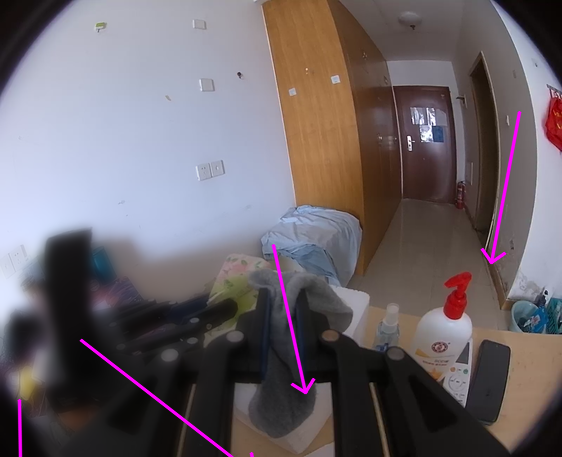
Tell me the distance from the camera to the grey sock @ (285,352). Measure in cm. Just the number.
10
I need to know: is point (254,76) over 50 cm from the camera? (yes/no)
yes
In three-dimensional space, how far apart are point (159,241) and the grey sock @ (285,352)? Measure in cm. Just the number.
104
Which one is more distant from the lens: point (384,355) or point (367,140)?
point (367,140)
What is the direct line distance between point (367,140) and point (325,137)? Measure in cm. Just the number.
34
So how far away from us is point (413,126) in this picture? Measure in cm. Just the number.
271
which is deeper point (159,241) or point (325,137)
point (325,137)
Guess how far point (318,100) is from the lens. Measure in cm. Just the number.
128
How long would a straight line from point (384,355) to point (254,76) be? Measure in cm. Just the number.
166
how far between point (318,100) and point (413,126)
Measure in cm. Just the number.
256
